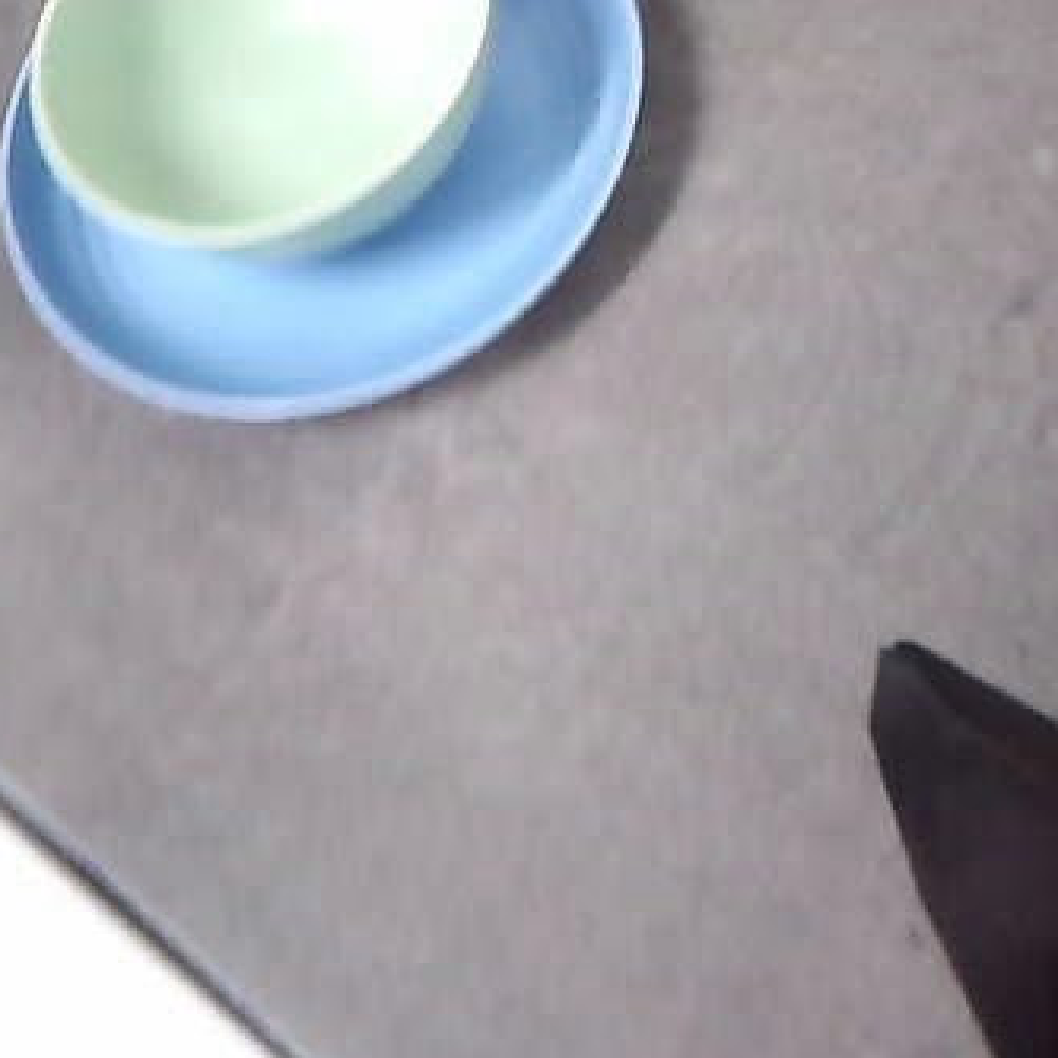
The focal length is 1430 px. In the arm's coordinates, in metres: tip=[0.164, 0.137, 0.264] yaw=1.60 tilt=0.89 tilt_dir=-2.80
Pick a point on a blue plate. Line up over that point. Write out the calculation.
Blue plate: pixel (211, 335)
Where the gripper would land: (717, 934)
Error right in the picture ~ -0.125 m
Error up in the picture ~ 0.164 m
Picture right, in the arm's axes = (cos(yaw), sin(yaw)) = (cos(1.60), sin(1.60)) = (-0.029, 1.000)
Picture up, in the arm's axes = (-sin(yaw), cos(yaw)) = (-1.000, -0.029)
Move = error right * picture right + error up * picture up = -0.125 * (-0.029, 1.000) + 0.164 * (-1.000, -0.029) = (-0.160, -0.130) m
Goal = tip + move = (0.164, 0.137) + (-0.160, -0.130) = (0.004, 0.007) m
Distance to move = sqrt((-0.160)**2 + (-0.130)**2) = 0.206 m
Lined up before the move (within 0.02 m)? 0.206 >= 0.02, so no
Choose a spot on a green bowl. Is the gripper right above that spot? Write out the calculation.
Green bowl: pixel (262, 42)
Where the gripper would land: (717, 934)
Error right in the picture ~ -0.108 m
Error up in the picture ~ 0.259 m
Picture right, in the arm's axes = (cos(yaw), sin(yaw)) = (cos(1.60), sin(1.60)) = (-0.029, 1.000)
Picture up, in the arm's axes = (-sin(yaw), cos(yaw)) = (-1.000, -0.029)
Move = error right * picture right + error up * picture up = -0.108 * (-0.029, 1.000) + 0.259 * (-1.000, -0.029) = (-0.256, -0.116) m
Goal = tip + move = (0.164, 0.137) + (-0.256, -0.116) = (-0.092, 0.021) m
Distance to move = sqrt((-0.256)**2 + (-0.116)**2) = 0.281 m
Lined up (within 0.02 m)? 0.281 >= 0.02, so no
